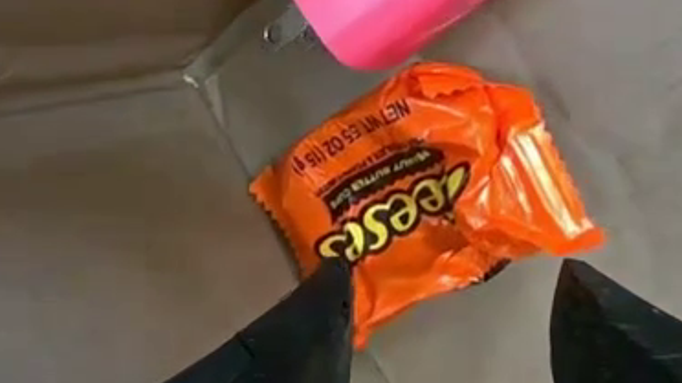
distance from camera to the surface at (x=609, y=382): 7.5 cm
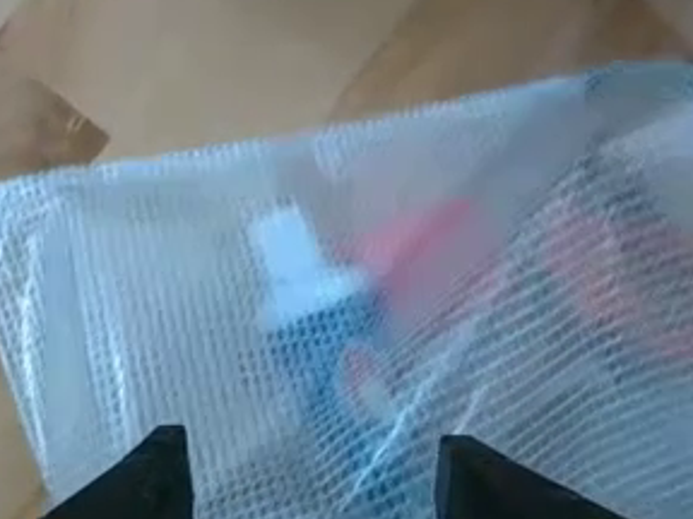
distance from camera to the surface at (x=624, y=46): 30.6 cm
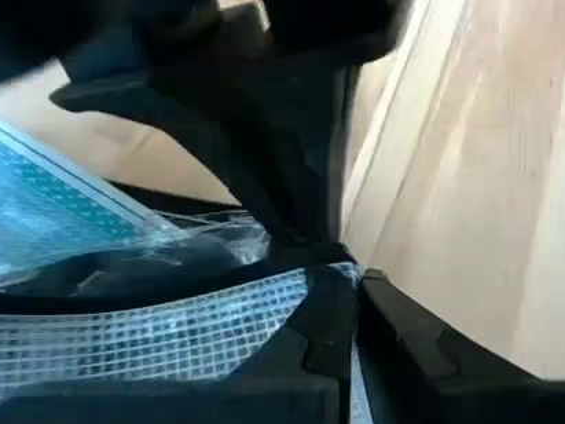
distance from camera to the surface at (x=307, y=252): 14.2 cm
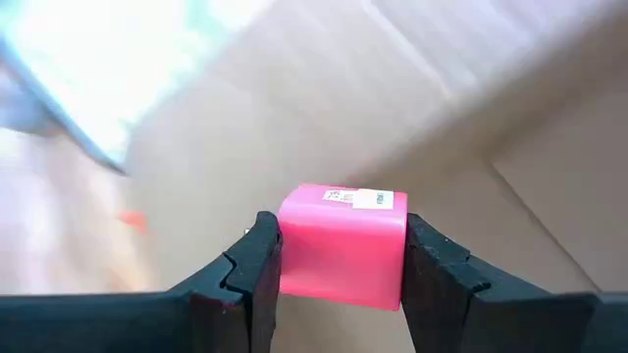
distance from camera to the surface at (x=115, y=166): 39.3 cm
